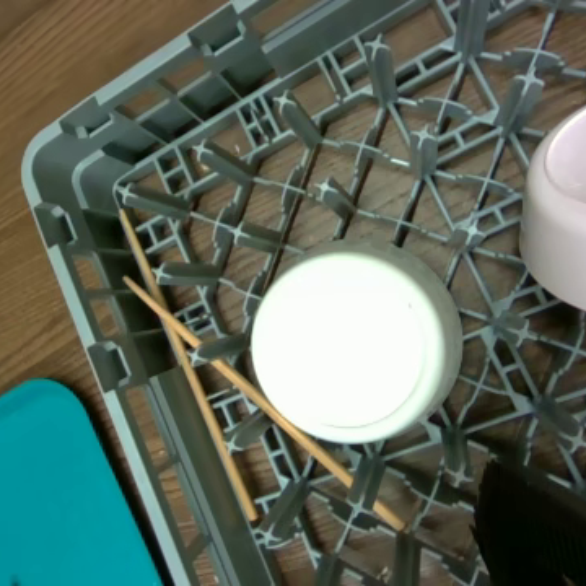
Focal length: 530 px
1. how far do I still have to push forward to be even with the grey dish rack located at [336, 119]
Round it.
30 cm
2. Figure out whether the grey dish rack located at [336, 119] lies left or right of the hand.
right
